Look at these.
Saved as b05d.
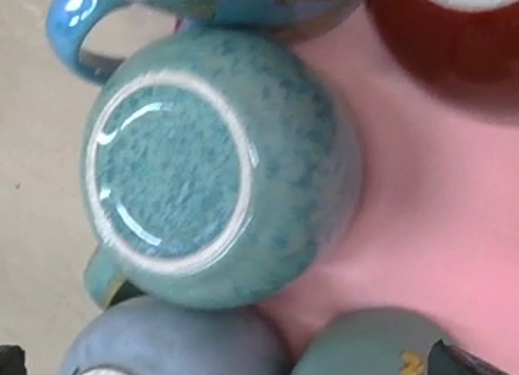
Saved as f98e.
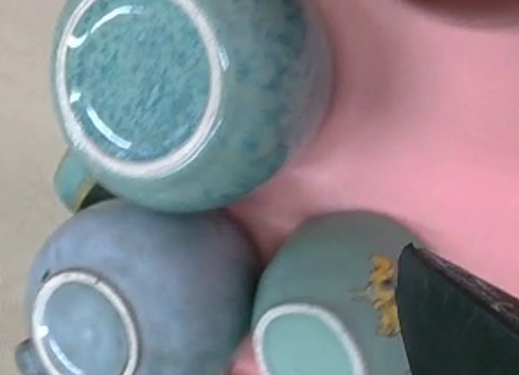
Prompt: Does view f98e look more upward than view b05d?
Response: no

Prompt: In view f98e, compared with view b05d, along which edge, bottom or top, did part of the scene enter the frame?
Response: bottom

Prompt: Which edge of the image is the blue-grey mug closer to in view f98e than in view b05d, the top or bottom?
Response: top

